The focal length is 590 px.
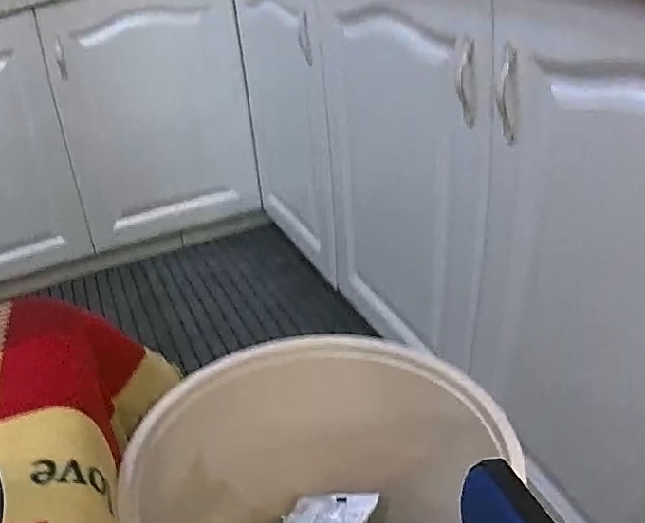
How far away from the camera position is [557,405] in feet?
2.122

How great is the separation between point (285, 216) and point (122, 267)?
452mm

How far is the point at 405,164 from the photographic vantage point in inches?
33.27

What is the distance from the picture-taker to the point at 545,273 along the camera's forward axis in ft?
2.035

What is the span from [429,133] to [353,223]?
0.344 meters

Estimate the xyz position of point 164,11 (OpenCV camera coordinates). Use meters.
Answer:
(-0.346, -0.590, 1.244)

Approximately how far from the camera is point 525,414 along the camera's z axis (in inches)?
28.10

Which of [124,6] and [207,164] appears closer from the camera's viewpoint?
[124,6]

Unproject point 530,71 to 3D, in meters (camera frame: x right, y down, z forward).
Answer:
(0.217, -0.194, 0.552)

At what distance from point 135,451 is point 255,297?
37.49 inches

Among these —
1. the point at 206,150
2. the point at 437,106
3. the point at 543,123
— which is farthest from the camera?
the point at 206,150

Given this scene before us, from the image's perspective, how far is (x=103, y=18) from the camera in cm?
119.0

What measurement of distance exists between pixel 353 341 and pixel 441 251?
1.287 ft

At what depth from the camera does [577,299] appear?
581 mm

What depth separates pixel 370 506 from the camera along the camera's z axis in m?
0.475

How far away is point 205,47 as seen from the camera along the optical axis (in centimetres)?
132.4

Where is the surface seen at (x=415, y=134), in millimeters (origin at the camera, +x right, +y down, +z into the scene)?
(132, -175, 792)

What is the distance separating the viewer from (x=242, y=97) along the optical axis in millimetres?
1419

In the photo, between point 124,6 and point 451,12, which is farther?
point 124,6

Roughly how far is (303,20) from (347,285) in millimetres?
518

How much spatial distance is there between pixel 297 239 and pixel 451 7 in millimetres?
796

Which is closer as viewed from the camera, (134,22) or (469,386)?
(469,386)

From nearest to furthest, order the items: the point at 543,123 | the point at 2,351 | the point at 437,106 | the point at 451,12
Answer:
1. the point at 2,351
2. the point at 543,123
3. the point at 451,12
4. the point at 437,106
